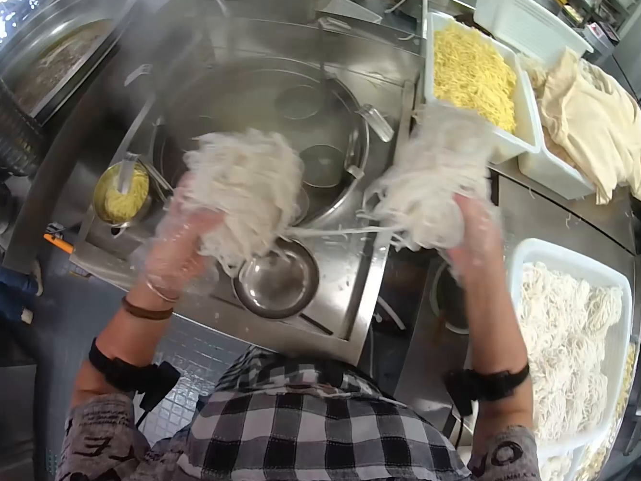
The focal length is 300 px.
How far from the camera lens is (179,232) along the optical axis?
9.98 inches

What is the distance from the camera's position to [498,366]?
0.273 meters

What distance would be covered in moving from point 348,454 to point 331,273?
41.9 cm

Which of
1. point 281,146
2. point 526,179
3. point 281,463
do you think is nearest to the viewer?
point 281,463

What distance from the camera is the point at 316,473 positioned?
169mm

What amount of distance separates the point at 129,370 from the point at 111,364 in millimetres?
23

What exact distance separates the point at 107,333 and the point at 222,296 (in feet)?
0.890

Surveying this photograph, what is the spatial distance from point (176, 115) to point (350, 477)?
0.775 m

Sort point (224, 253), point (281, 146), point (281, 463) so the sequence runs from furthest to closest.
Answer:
point (224, 253)
point (281, 146)
point (281, 463)

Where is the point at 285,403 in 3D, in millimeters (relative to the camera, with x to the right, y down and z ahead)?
(-28, 143, 230)

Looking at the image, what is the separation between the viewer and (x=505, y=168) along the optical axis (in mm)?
706

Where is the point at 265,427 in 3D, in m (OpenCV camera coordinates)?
(-0.041, 0.150, 0.201)

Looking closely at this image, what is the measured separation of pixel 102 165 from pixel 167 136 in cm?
51.2

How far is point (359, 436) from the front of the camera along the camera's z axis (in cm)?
21.3

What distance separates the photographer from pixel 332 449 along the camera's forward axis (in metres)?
0.197

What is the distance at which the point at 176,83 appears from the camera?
644 millimetres

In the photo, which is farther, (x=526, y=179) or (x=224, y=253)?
(x=526, y=179)

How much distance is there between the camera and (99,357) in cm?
24.6

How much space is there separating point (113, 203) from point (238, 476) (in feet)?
2.026

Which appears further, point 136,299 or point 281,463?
point 136,299

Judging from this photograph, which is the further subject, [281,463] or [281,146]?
[281,146]

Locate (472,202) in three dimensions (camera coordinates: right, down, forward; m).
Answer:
(0.143, -0.034, 0.251)

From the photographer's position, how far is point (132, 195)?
0.548 m
